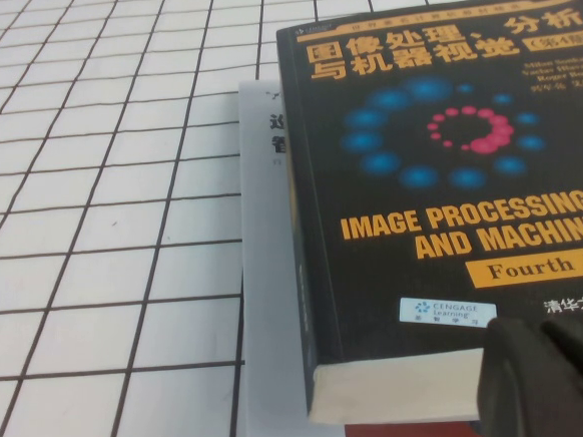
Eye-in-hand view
### The white book seen at (266, 288) — depth? In centimetres, please.
29.4

### What's the additional depth of the spot at (131, 236) compared with the spot at (311, 289)? In centimetres, please.
14.4

### what depth is the spot at (359, 352) at
In centimetres, please.
18.8

### What's the distance to the spot at (93, 100) from the camera position? In centimetres, please.
48.1

### I need the actual distance from the spot at (93, 100) to the white book seen at (266, 288), not the on-screen one. In centimetres, please.
26.5

